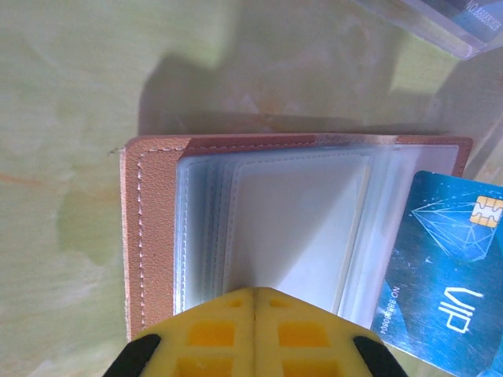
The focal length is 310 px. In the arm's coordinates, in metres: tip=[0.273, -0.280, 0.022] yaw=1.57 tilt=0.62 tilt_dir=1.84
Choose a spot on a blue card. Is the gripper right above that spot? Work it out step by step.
Blue card: at (438, 312)
Spot straight below the gripper: (255, 284)
Error right in the picture ≈ 0.077 m
Error up in the picture ≈ -0.032 m
Picture right, in the arm's axes = (cos(yaw), sin(yaw)) = (cos(1.57), sin(1.57)) = (0.001, 1.000)
Picture up, in the arm's axes = (-sin(yaw), cos(yaw)) = (-1.000, 0.001)
Move = error right × picture right + error up × picture up = 0.077 × (0.001, 1.000) + (-0.032) × (-1.000, 0.001) = (0.032, 0.077) m
Goal = tip + move = (0.273, -0.280) + (0.032, 0.077) = (0.305, -0.203) m
Distance to move = √(0.032² + 0.077²) = 0.083 m
Lined up (within 0.02 m)? 0.083 ≥ 0.02, so no
